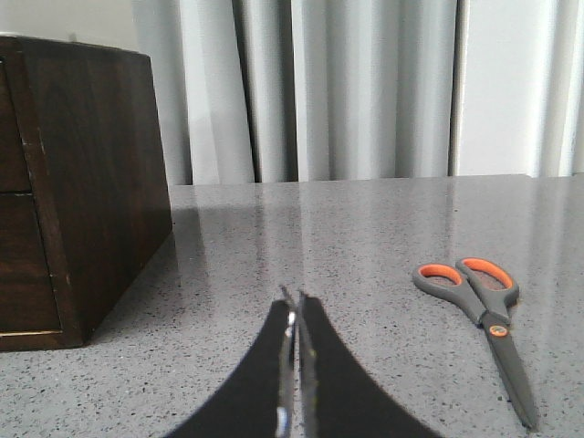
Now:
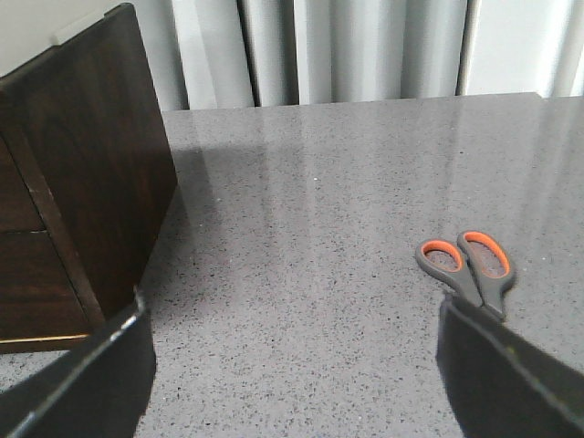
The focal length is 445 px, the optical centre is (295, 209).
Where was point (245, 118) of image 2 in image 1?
[246, 189]
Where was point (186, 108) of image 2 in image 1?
[190, 183]
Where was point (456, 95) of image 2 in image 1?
[448, 175]
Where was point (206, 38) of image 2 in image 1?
[214, 118]
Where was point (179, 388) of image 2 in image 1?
[146, 383]
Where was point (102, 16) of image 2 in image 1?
[119, 47]
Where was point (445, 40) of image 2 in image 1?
[434, 124]
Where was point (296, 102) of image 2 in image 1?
[295, 180]
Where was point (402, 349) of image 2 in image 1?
[400, 351]
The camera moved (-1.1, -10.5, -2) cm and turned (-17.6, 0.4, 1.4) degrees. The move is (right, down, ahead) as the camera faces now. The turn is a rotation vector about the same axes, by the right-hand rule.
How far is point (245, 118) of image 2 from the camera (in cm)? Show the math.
Same point in image 1: (246, 189)
Lens distortion: small
Without the rotation = (246, 189) rotated by (17.6, -0.4, -1.4) degrees = (237, 47)
Parallax in y = 47 − 118 = -71 px
Pixels from centre = 47 − 209 = -162 px
Depth = (focal length × move down − pixels from centre × move ahead) / parallax = (445 × (-10.5) − (-162) × (-2)) / (-71) = (-4672.5 − 324) / (-71) = -4996.5 / (-71) = 70.4 cm
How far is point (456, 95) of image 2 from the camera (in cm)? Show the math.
Same point in image 1: (448, 175)
Lens distortion: small
Without the rotation = (448, 175) rotated by (17.6, -0.4, -1.4) degrees = (453, 26)
Parallax in y = 26 − 95 = -69 px
Pixels from centre = 26 − 209 = -183 px
Depth = (focal length × move down − pixels from centre × move ahead) / parallax = (445 × (-10.5) − (-183) × (-2)) / (-69) = (-4672.5 − 366) / (-69) = -5038.5 / (-69) = 73.0 cm
